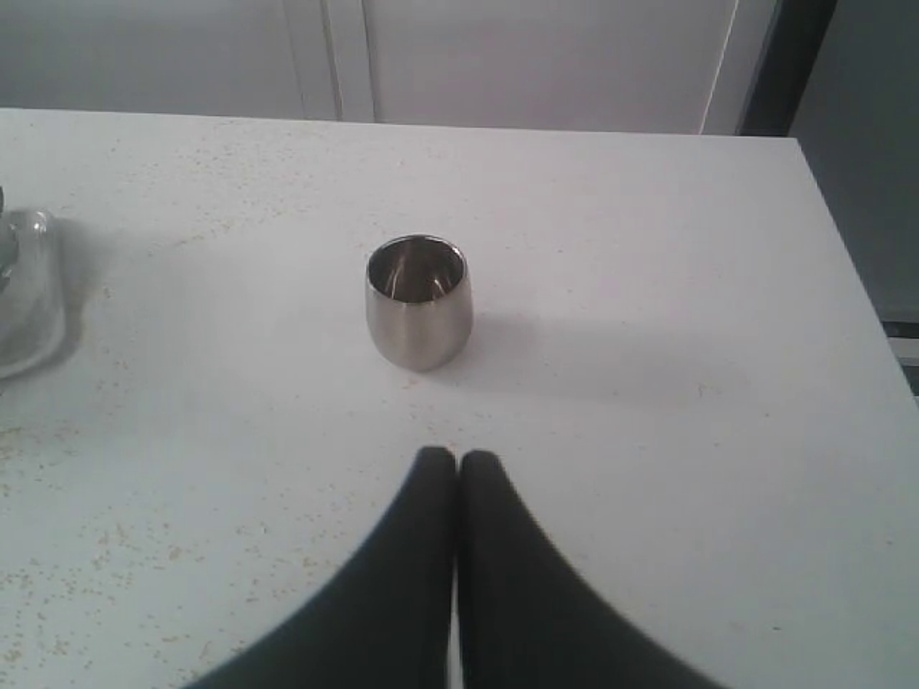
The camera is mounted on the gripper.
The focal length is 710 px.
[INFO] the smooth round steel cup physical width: 70 mm
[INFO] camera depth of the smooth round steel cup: 446 mm
